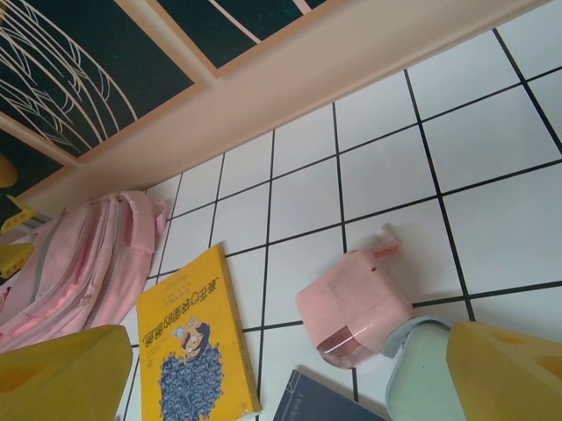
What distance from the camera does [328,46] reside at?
44.8cm

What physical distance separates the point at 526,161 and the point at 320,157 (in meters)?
0.22

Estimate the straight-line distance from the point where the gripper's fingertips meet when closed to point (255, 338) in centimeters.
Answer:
29.0

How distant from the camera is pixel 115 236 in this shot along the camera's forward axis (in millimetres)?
511

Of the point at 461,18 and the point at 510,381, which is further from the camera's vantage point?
the point at 461,18

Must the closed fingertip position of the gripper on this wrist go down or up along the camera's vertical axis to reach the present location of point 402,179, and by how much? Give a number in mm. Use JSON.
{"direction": "up", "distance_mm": 71}

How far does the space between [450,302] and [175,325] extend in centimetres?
30.9

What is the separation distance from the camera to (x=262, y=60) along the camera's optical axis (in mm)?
468

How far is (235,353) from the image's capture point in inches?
13.95

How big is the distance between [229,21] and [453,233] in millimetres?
356

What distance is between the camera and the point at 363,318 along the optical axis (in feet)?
0.84

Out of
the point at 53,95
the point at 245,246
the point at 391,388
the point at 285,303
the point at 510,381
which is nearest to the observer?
the point at 510,381

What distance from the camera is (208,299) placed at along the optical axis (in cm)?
41.3

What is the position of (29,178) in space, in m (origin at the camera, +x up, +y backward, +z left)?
(0.073, -0.700, 0.513)

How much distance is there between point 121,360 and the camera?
8.9 cm

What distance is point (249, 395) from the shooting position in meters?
0.32

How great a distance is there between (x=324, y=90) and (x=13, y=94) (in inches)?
18.64

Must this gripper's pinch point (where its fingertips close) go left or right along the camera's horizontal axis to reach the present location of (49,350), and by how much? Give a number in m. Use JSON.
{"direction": "left", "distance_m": 0.053}

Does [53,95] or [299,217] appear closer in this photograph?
[299,217]

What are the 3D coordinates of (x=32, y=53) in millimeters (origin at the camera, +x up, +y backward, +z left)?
(219, -470, 339)

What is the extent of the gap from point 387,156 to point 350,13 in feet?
0.60

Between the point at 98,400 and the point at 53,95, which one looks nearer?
the point at 98,400

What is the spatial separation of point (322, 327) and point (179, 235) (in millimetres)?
329

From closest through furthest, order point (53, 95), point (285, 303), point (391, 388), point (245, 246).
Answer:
point (391, 388) → point (285, 303) → point (245, 246) → point (53, 95)

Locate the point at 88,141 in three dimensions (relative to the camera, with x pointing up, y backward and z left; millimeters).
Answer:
(128, -606, 339)

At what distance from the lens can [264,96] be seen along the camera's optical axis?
515 mm

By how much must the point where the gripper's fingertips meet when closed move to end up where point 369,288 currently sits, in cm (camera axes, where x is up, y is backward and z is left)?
(-2.3, -17.1, -6.5)
